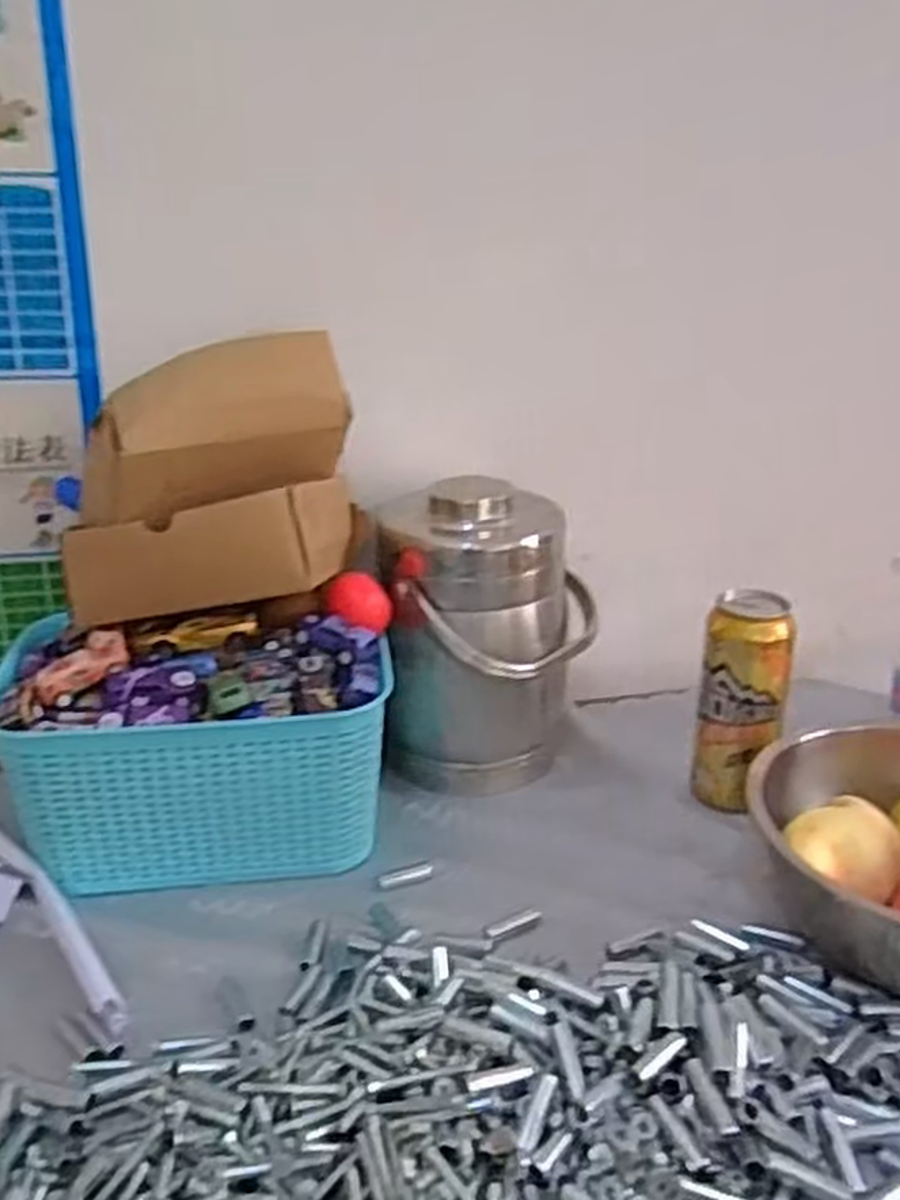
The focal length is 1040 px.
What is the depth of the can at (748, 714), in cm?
79.3
